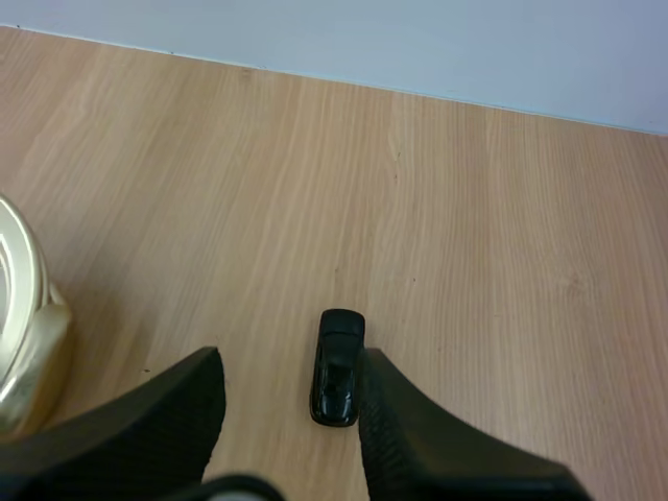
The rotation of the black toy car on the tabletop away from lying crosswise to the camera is 83°.
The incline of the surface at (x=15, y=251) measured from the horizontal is 20°.
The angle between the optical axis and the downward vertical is 28°.
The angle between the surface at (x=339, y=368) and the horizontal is 4°.
